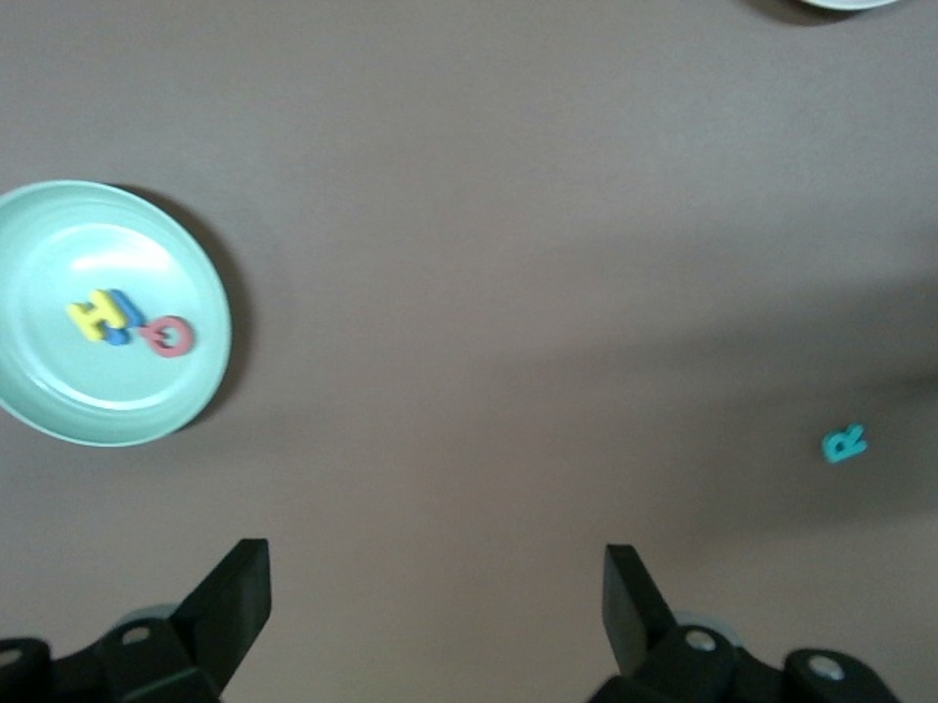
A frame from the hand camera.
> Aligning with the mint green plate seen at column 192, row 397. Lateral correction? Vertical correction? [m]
0.209 m to the left; 0.007 m up
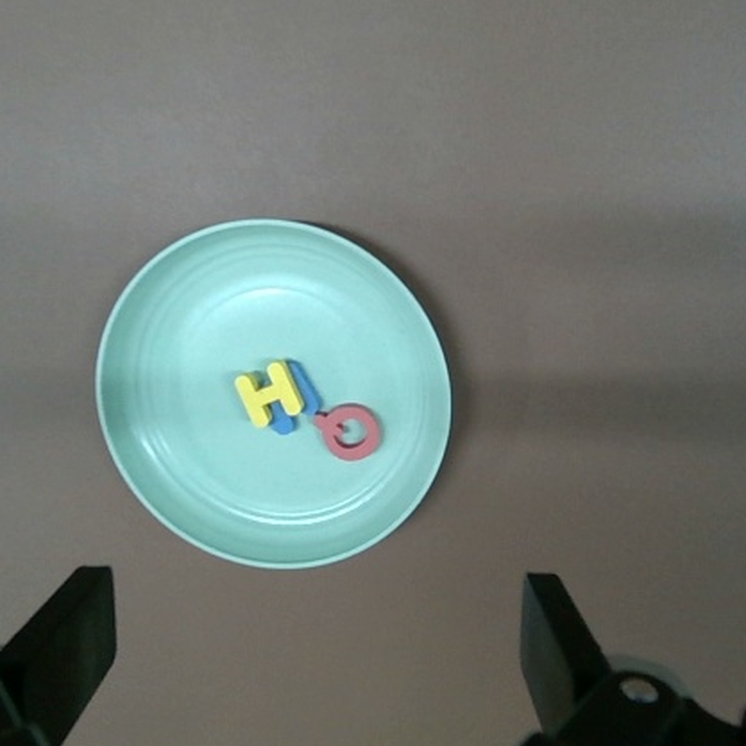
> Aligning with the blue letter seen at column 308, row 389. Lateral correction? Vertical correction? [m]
0.021 m to the left; 0.017 m up
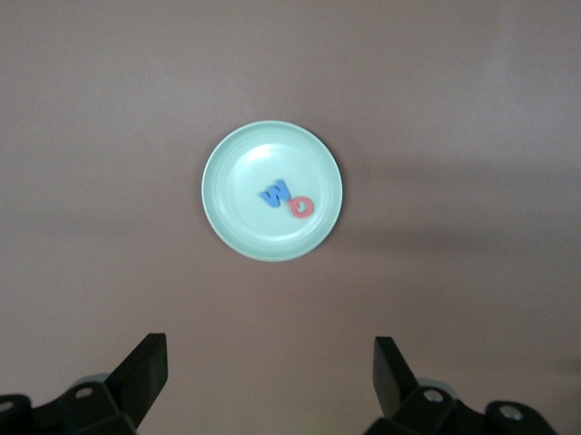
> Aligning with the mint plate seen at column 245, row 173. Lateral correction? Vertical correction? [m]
0.060 m to the left; 0.101 m up
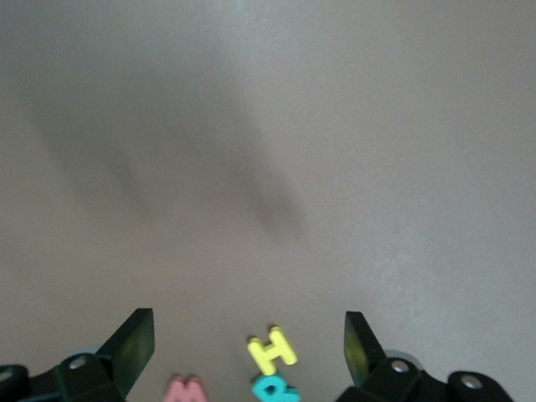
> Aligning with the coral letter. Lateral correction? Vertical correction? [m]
0.062 m to the left; 0.105 m down
